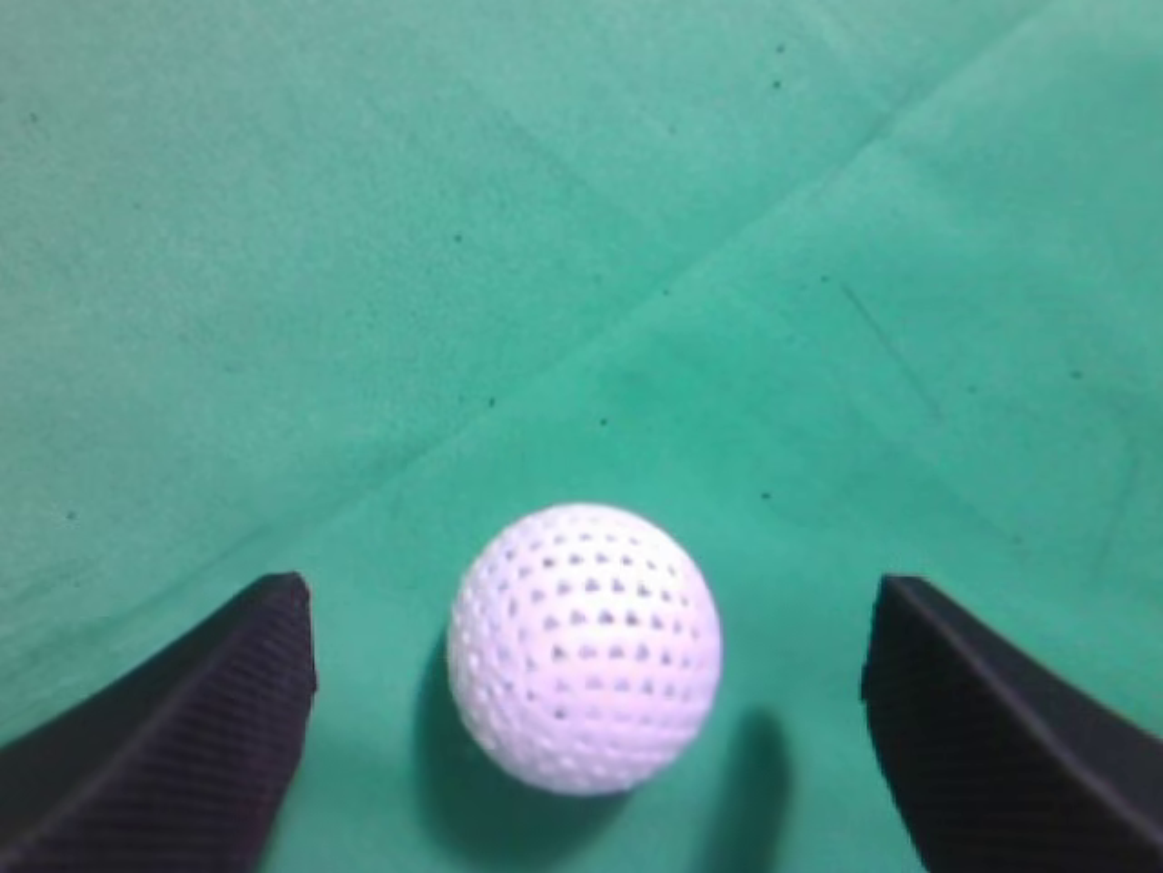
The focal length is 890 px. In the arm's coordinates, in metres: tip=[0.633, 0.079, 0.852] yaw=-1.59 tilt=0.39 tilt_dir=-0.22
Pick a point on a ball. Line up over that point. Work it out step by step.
Ball: pixel (584, 646)
Where the gripper would land: (598, 641)
Gap right in the image ≈ -0.003 m
Gap up in the image ≈ 0.001 m
Image right, in the arm's axes = (cos(yaw), sin(yaw)) = (cos(-1.59), sin(-1.59)) = (-0.019, -1.000)
Image up, in the arm's axes = (-sin(yaw), cos(yaw)) = (1.000, -0.019)
Move = gap right * image right + gap up * image up = -0.003 * (-0.019, -1.000) + 0.001 * (1.000, -0.019) = (0.001, 0.003) m
Goal = tip + move = (0.633, 0.079) + (0.001, 0.003) = (0.634, 0.082) m
Length of the move = sqrt(0.001^2 + 0.003^2) = 0.003 m
Lined up before moving (within 0.02 m)? 0.003 < 0.02, so yes
